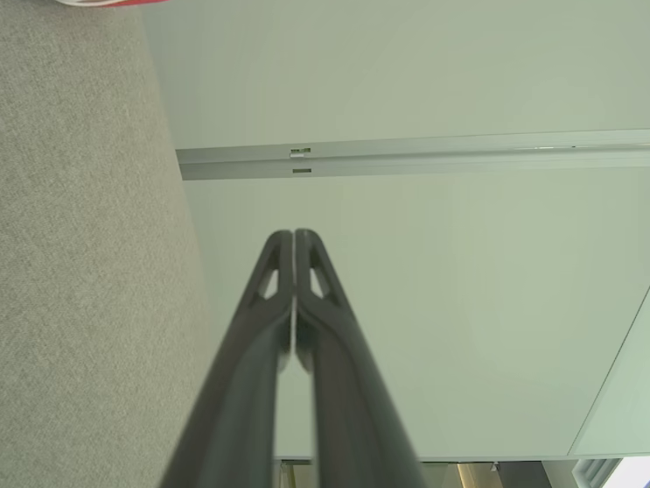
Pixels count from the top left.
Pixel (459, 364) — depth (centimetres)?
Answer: 98.4 centimetres.
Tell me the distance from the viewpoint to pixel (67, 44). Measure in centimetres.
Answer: 21.4 centimetres.
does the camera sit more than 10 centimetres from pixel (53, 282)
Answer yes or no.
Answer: Yes.
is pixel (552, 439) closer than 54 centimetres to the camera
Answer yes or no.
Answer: No.
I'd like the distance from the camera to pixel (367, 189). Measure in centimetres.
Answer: 75.6 centimetres.
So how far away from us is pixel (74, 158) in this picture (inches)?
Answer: 8.7 inches.
